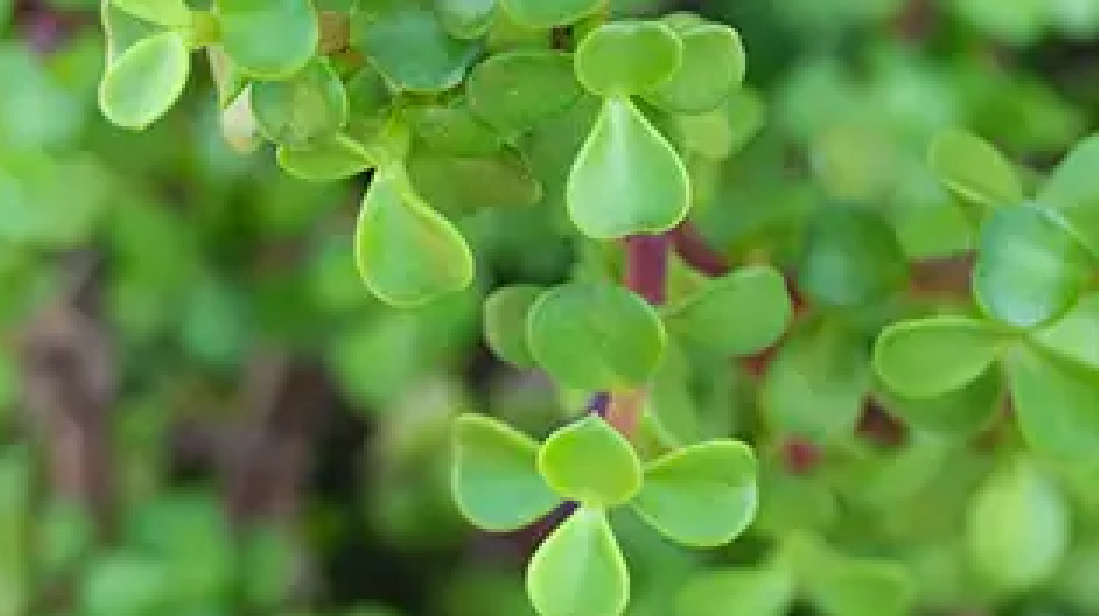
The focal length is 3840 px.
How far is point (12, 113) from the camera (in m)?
0.444
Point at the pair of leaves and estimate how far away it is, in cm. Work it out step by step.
Location: (593, 495)
Edges: (456, 498), (754, 512)
Size in the image = √((754 - 456)² + (512 - 498)²) = 298 px
True size ≈ 2.8 cm
Depth = focal length × true size / size in the image = 3840 × 2.8 / 298 = 36.1 cm
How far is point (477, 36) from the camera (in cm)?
35.2
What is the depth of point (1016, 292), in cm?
36.8
